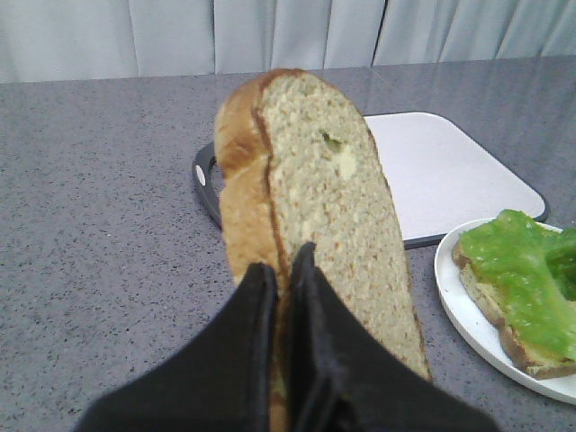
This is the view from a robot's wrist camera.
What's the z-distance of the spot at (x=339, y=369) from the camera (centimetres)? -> ~7.0 centimetres.
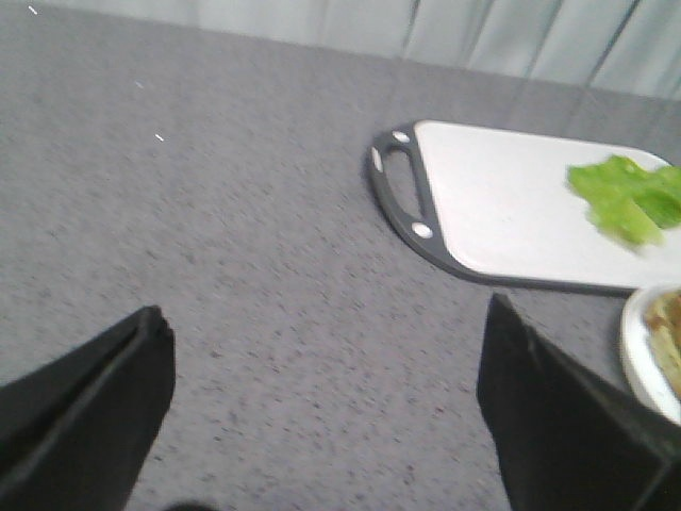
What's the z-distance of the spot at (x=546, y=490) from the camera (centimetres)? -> ~8.6 centimetres.
